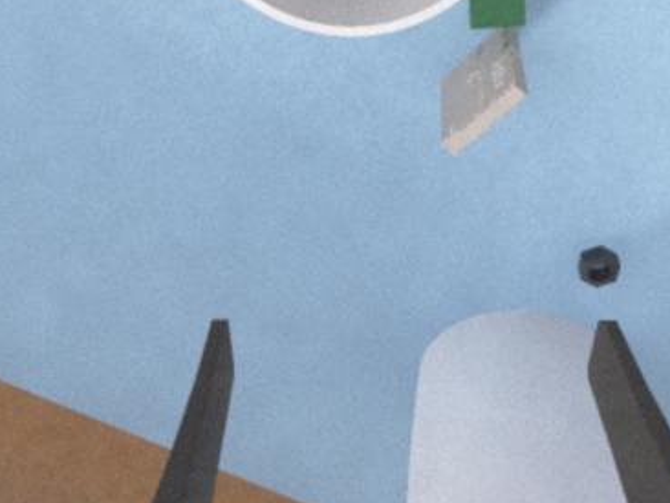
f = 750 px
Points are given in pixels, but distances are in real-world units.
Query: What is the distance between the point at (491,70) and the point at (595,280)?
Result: Around 154mm
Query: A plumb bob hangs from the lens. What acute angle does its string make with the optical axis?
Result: Around 42°
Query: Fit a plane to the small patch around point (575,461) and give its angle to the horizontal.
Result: Around 89°
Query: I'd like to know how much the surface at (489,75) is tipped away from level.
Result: Around 90°
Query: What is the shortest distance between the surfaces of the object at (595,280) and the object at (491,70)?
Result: Around 121mm
